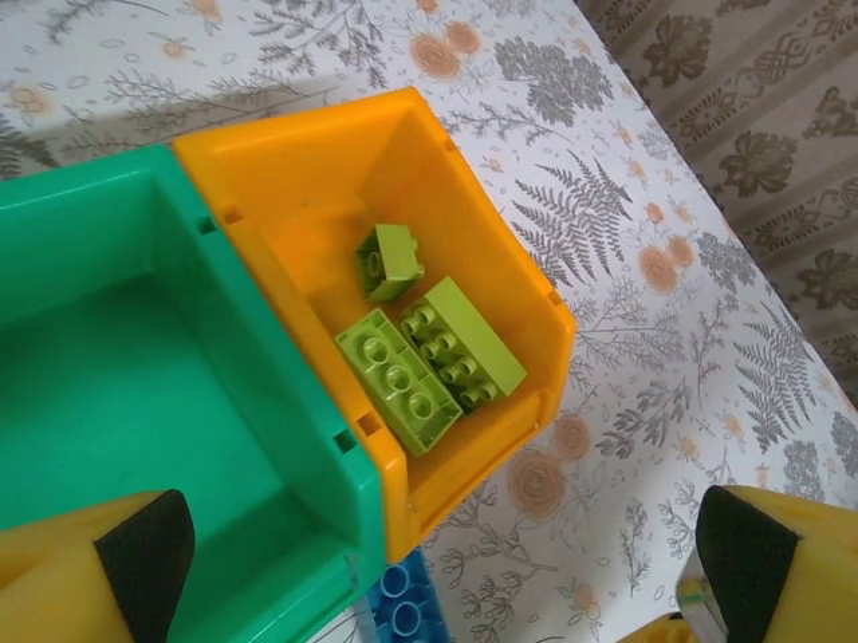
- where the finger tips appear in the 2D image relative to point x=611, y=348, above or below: below
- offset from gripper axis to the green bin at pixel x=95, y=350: 0.145 metres left; 0.034 metres down
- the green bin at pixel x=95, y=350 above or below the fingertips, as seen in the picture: above
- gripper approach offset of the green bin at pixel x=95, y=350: 0.122 metres
